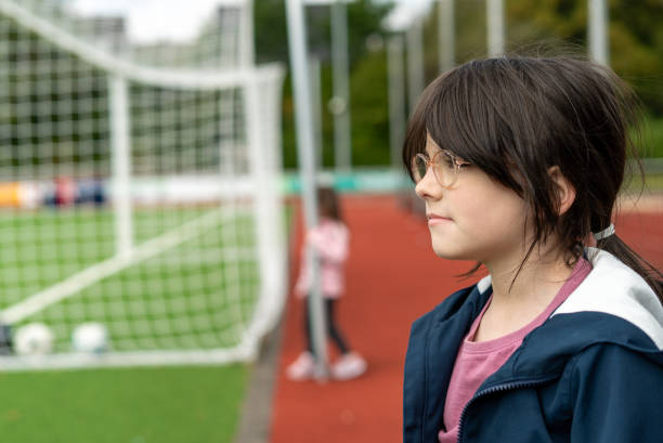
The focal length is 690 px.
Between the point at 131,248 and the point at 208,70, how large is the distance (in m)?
5.80

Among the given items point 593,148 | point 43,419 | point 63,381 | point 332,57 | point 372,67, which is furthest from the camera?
point 332,57

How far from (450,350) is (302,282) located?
3.77 metres

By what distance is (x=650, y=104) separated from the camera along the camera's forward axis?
7.37 m

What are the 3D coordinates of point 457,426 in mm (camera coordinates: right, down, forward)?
(213, 345, 1159)

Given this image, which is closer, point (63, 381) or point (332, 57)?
point (63, 381)

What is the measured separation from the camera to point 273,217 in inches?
295

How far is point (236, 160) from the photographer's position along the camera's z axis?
7641 mm

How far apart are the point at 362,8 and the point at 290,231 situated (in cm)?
2688

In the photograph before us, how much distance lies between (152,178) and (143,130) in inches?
60.3

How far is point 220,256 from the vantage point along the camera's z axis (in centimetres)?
1130

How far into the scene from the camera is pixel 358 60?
38.2 m

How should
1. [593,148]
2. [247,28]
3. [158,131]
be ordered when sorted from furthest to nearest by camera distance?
[158,131] → [247,28] → [593,148]

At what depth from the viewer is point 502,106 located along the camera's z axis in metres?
1.05

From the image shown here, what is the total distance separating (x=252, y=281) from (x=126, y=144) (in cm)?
335

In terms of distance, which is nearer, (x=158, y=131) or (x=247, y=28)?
(x=247, y=28)

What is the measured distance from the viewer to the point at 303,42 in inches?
174

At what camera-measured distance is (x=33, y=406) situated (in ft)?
14.2

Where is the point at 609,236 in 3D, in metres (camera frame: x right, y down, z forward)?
(0.48, 0.03, 1.18)

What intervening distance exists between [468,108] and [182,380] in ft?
13.8

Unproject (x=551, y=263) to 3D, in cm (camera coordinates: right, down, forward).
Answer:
(37, 7, 115)

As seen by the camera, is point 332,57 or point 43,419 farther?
point 332,57

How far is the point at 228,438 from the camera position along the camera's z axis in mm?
3811
